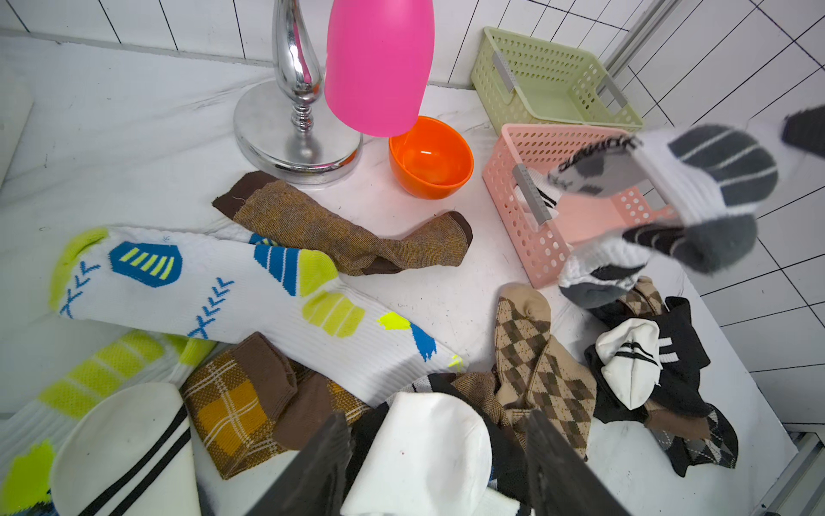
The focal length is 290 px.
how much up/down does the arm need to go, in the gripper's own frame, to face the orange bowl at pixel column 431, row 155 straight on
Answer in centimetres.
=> It's 2.7 centimeters up.
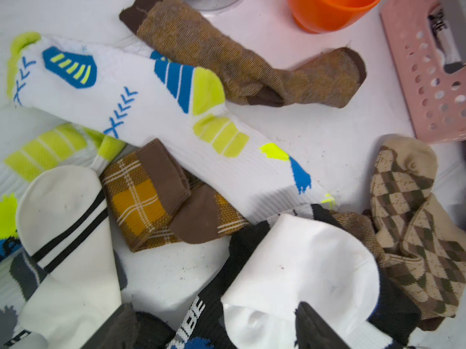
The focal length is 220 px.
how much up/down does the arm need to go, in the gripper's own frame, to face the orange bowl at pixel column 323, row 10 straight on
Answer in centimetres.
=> It's 13.9 centimeters up.
